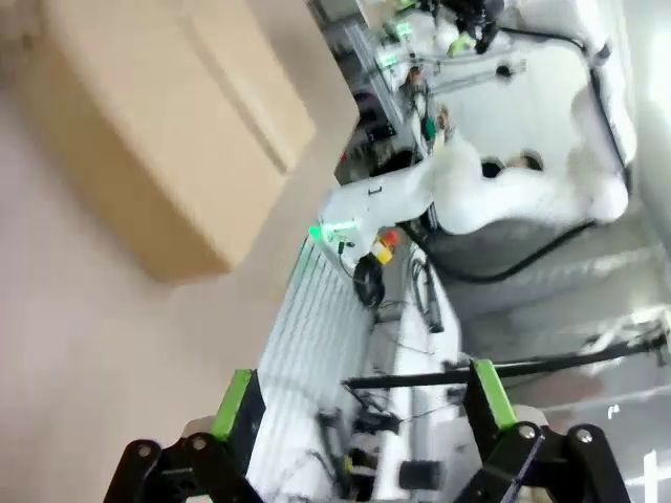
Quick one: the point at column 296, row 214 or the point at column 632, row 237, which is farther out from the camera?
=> The point at column 632, row 237, I'd say.
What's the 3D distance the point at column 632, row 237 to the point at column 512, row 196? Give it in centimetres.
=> Roughly 308.8 cm in a straight line.
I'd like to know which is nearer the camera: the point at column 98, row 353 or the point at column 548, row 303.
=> The point at column 98, row 353 is nearer.
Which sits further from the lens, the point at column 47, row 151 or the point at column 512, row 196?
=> I'd go with the point at column 512, row 196.
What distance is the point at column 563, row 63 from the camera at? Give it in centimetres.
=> Looks like 232.3 cm.
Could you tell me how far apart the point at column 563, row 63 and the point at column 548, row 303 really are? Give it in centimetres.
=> They're about 202.3 cm apart.
